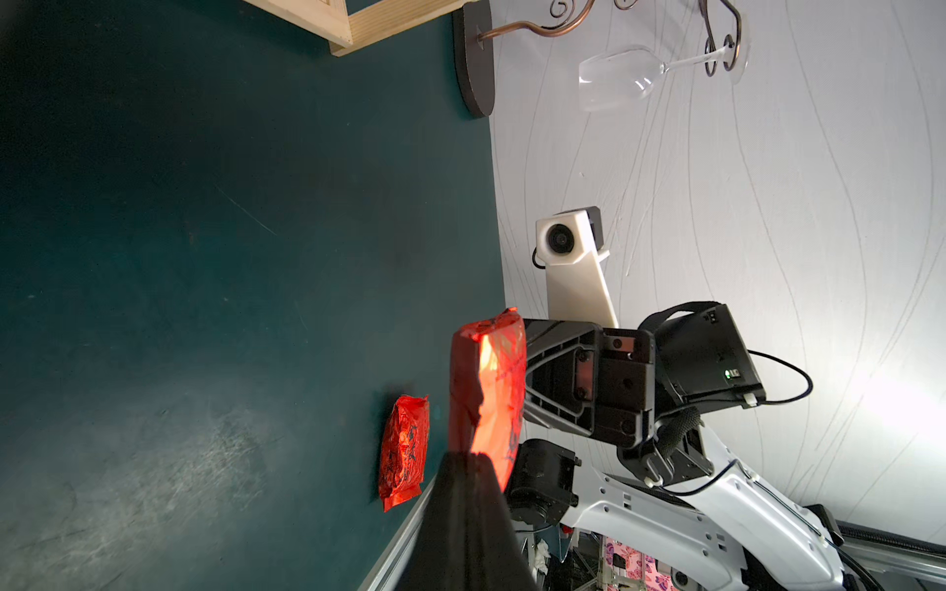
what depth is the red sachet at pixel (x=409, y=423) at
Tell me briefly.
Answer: Around 0.321 m.
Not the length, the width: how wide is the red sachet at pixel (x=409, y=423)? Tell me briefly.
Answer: It's about 0.044 m across.
